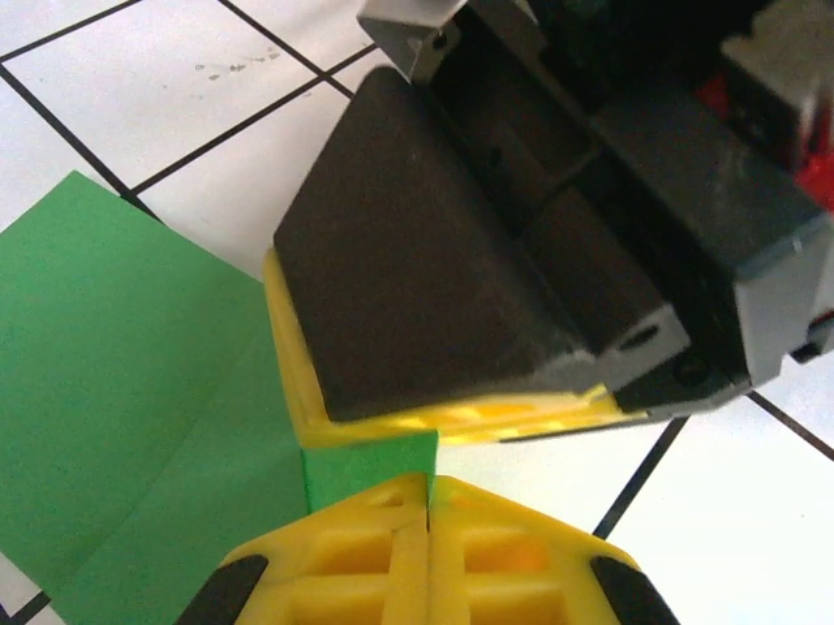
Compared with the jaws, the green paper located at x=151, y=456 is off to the left.
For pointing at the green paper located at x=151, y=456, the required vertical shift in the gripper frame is down.
